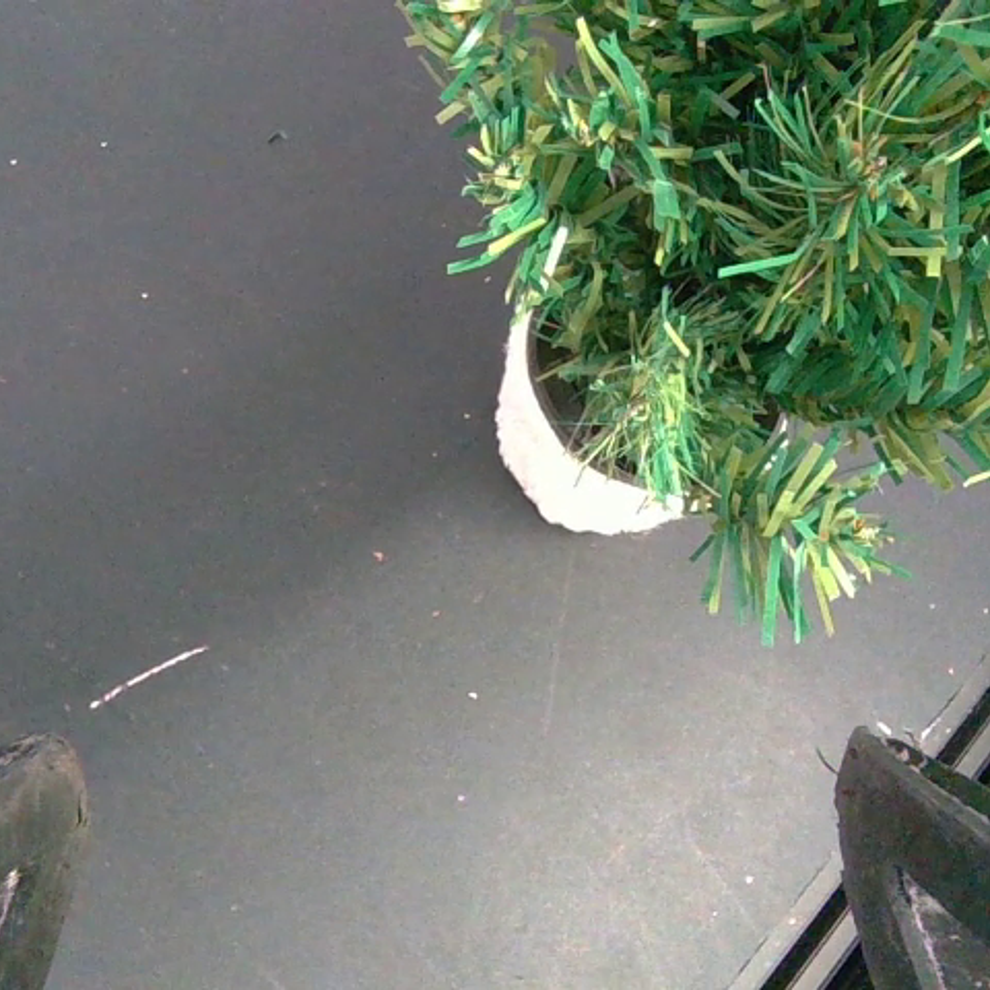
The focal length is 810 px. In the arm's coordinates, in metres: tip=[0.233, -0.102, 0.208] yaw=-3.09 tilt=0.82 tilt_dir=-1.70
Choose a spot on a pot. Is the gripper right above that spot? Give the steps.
Pot: at (566, 471)
Going straight down, the gripper lands at: (356, 793)
Error right in the image ≈ 0.061 m
Error up in the image ≈ 0.104 m
Image right, in the arm's axes = (cos(yaw), sin(yaw)) = (cos(-3.09), sin(-3.09)) = (-0.999, -0.052)
Image up, in the arm's axes = (-sin(yaw), cos(yaw)) = (0.052, -0.999)
Move = error right * image right + error up * image up = 0.061 * (-0.999, -0.052) + 0.104 * (0.052, -0.999) = (-0.056, -0.107) m
Goal = tip + move = (0.233, -0.102) + (-0.056, -0.107) = (0.177, -0.209) m
Length of the move = sqrt((-0.056)^2 + (-0.107)^2) = 0.121 m
Lined up (within 0.02 m)? 0.121 >= 0.02, so no
